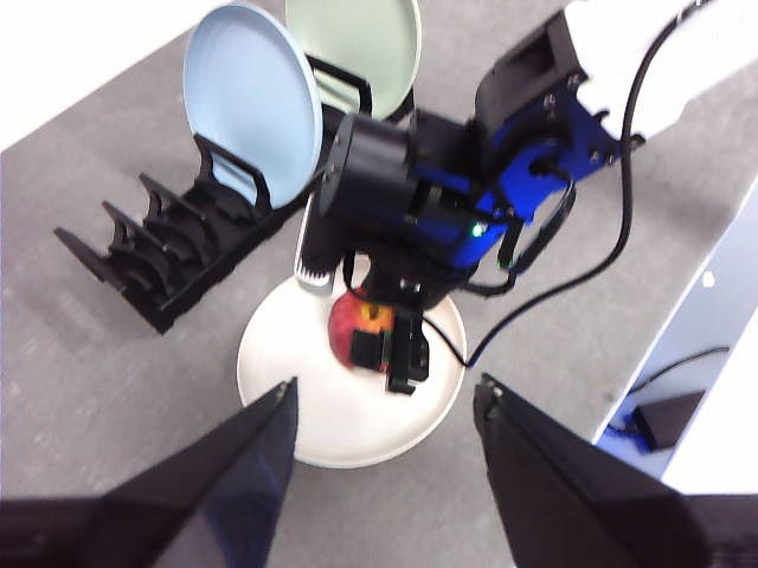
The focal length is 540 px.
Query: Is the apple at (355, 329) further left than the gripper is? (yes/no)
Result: yes
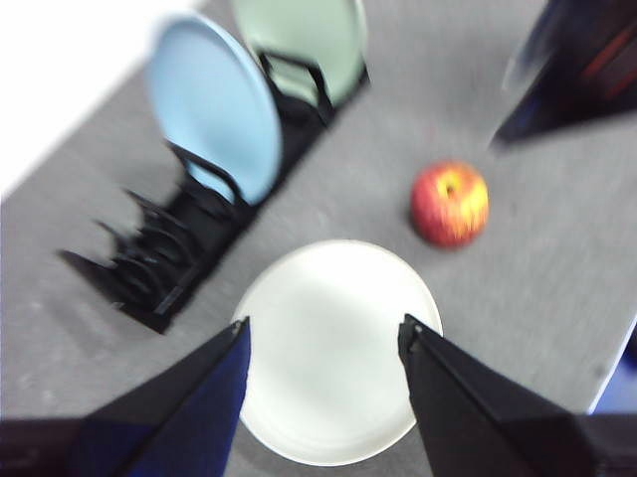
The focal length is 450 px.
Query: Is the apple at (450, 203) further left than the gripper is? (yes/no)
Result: no
